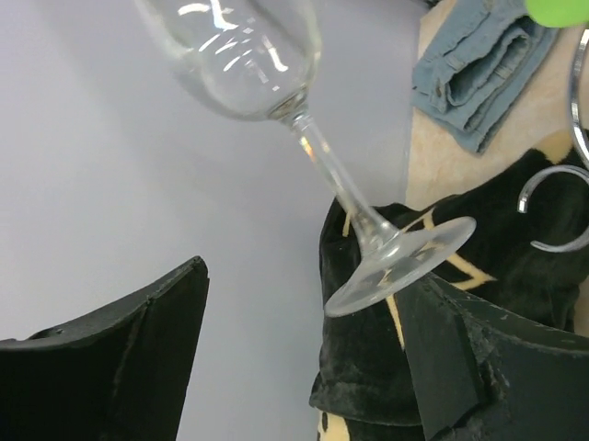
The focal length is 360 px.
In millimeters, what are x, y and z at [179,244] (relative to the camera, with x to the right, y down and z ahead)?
(-178, 36, 536)

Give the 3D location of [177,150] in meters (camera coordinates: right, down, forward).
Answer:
(-0.186, -0.108, 0.545)

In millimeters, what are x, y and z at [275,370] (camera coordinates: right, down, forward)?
(-38, 241, 577)

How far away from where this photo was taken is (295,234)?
0.606 m

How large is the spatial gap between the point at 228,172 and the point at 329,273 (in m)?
0.229

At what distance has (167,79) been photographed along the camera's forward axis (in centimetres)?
54.9

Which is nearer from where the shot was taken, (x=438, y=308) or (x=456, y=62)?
(x=438, y=308)

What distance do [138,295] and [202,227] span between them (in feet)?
1.509

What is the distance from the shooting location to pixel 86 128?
1.639ft

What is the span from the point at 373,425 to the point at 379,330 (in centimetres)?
8.8

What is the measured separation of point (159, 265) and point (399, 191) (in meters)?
0.448

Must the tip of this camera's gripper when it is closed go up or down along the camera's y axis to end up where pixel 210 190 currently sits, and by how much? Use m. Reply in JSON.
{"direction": "up", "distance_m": 0.067}

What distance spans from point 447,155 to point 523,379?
59.4cm

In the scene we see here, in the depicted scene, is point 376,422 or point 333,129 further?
point 333,129

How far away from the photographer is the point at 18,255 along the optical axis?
1.495ft

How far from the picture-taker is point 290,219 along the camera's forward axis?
0.604 metres

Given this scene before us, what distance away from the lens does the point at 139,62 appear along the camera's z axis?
0.535 meters

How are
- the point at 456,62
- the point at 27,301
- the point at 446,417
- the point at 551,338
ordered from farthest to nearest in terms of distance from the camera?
the point at 456,62
the point at 27,301
the point at 446,417
the point at 551,338

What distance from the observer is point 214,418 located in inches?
21.09

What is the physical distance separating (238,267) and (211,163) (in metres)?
0.170

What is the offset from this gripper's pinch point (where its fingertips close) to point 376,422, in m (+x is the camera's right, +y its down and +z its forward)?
(0.071, 0.167, 0.180)

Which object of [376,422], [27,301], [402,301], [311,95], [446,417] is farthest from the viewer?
[311,95]

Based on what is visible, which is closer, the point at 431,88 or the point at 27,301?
the point at 27,301

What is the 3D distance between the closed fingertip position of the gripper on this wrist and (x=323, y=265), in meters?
0.386

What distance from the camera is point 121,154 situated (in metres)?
0.514

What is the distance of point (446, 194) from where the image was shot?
0.587m

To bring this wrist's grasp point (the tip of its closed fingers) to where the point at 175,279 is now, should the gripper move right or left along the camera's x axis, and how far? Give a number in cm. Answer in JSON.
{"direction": "left", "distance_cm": 4.1}
